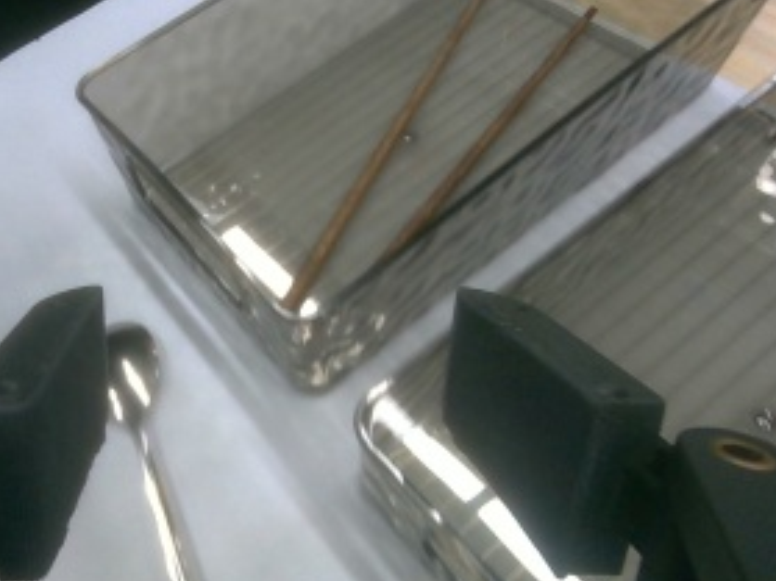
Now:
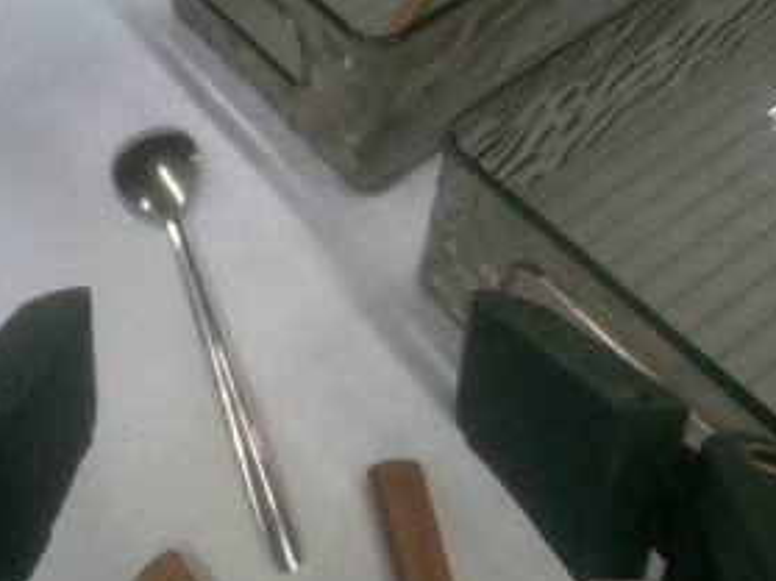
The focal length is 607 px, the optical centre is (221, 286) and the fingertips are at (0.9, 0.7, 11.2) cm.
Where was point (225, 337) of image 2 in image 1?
[187, 547]
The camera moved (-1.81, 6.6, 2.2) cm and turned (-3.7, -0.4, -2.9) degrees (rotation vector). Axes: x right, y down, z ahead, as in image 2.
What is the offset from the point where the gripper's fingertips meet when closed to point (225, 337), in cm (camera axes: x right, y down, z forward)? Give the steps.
In image 1: (187, 547)
Lens distortion: small
Without the rotation = (187, 547) rotated by (3.7, 0.4, 2.9) degrees = (180, 500)
Parallax in y = 500 - 337 = 163 px
Pixels from centre = 500 - 286 = 214 px
Depth = (focal length * move down - pixels from centre * move ahead) / parallax = (607 * 6.6 - 214 * 2.2) / 163 = (4006.2 - 470.8) / 163 = 3535.4 / 163 = 21.7 cm
Right of the camera = (x - centre x) * depth / focal length = (225 - 221) * 21.7 / 607 = 0.1 cm
Down from the camera = (y - centre y) * depth / focal length = (337 - 286) * 21.7 / 607 = 1.8 cm
From the fingertips = (right, down, depth) - fingertips = (0.1, 1.8, 21.7) - (0.9, 0.7, 11.2) = (-0.8, 1.1, 10.5) cm
Would closing now pinch that exact spot? no
